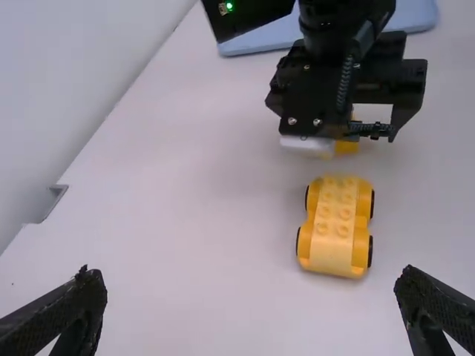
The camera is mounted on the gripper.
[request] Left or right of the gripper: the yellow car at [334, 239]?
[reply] Confirmed: right.
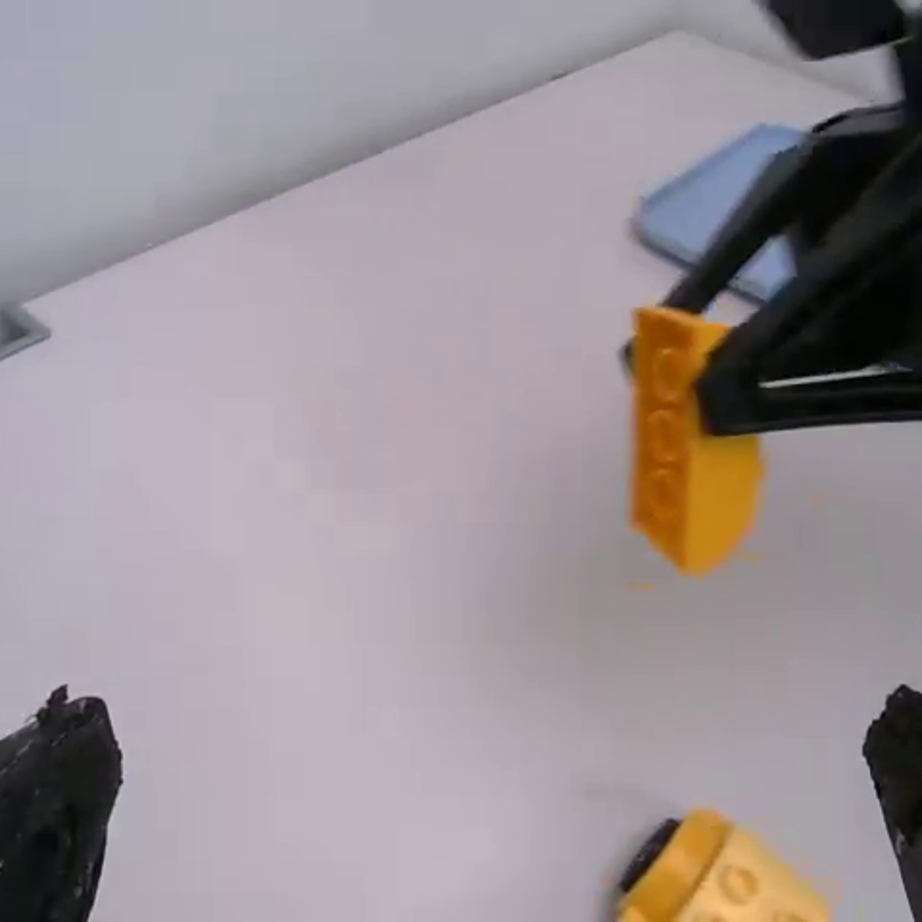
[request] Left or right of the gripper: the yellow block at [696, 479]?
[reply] Confirmed: right.
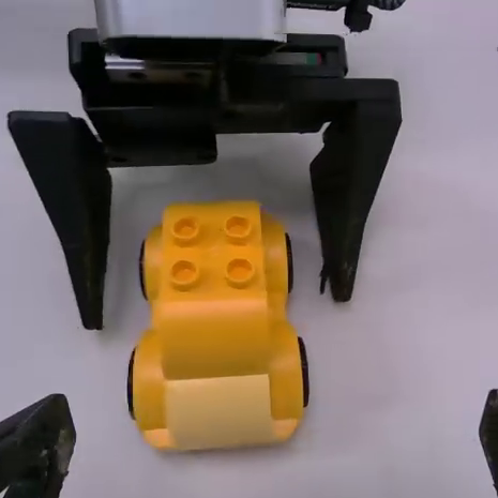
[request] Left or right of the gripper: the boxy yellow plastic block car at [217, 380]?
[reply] Confirmed: left.
